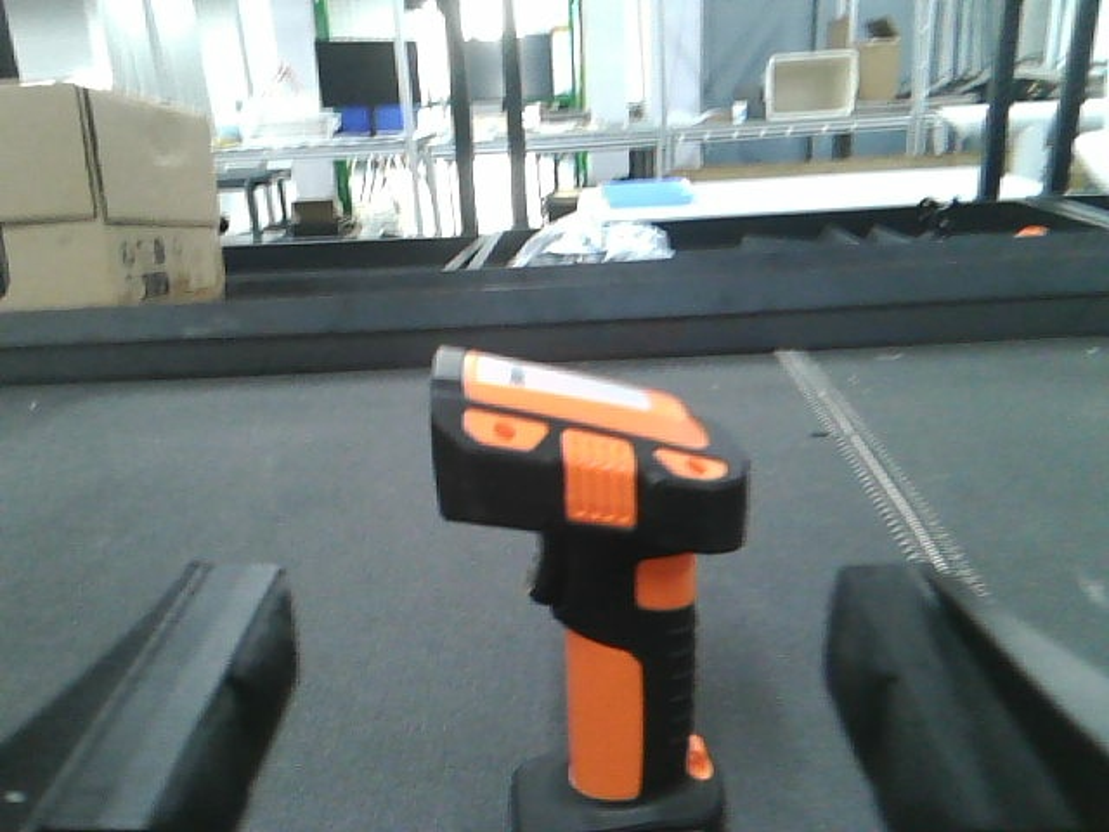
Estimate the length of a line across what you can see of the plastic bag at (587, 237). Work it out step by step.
Physical size ≈ 26.7 cm
Edges: (528, 241), (666, 234)
Apparent size = √((666 - 528)² + (241 - 234)²) = 138 px
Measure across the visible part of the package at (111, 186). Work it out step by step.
Physical size ≈ 22.1 cm
Edges: (111, 92), (111, 304)
Apparent size = 304 - 92 = 212 px
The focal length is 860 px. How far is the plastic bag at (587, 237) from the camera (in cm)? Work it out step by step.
Depth = focal length × physical size / apparent size = 860 × 26.7 / 138 = 166.4 cm
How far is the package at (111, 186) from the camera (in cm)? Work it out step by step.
Depth = focal length × physical size / apparent size = 860 × 22.1 / 212 = 89.7 cm
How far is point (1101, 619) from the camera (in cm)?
42.6
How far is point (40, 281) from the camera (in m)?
0.909
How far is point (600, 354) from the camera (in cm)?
85.4
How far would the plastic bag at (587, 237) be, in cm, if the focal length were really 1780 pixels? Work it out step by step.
Depth = focal length × physical size / apparent size = 1780 × 26.7 / 138 = 344.4 cm
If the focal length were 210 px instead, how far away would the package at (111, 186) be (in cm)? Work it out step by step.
Depth = focal length × physical size / apparent size = 210 × 22.1 / 212 = 21.9 cm
